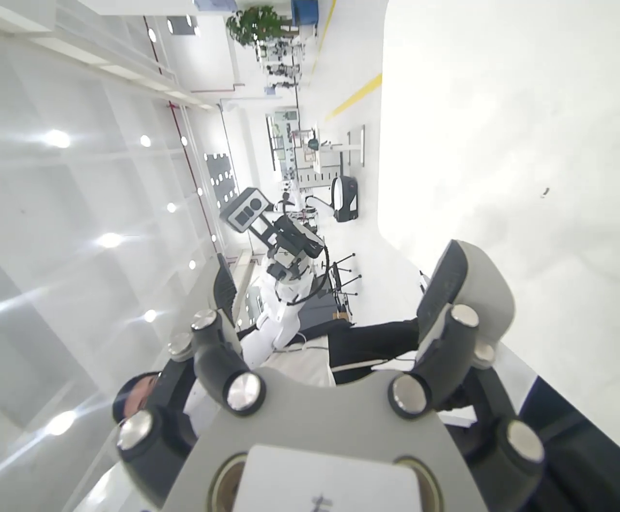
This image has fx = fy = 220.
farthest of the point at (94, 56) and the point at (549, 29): the point at (94, 56)
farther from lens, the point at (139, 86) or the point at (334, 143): the point at (139, 86)
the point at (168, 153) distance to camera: 5.12 metres
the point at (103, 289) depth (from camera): 3.60 metres
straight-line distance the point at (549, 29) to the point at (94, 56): 6.22 metres
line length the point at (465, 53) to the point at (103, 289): 5.26 metres
